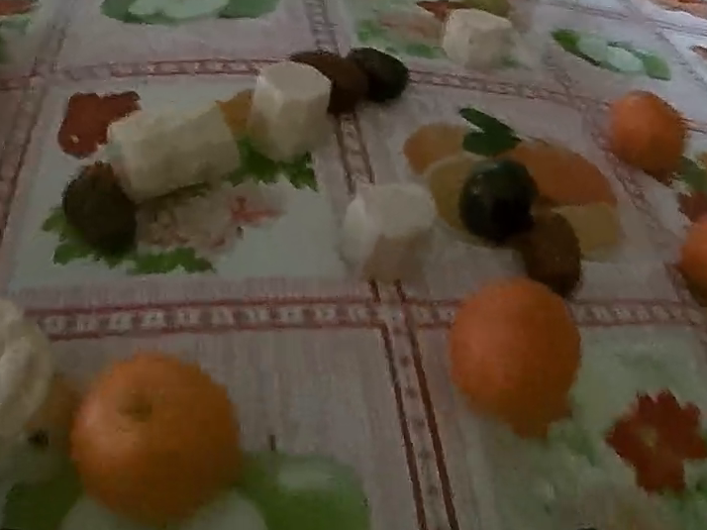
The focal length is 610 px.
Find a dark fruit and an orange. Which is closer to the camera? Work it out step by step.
Dark fruit: at (501, 190), depth ≈ 17.7 cm
Orange: at (154, 441), depth ≈ 11.3 cm
Compare the depths: 11.3 < 17.7
Answer: orange
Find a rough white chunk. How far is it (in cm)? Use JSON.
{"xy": [159, 150], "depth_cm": 16.3}
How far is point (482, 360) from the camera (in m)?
0.137
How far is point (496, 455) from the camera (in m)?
0.149
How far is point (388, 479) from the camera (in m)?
0.142
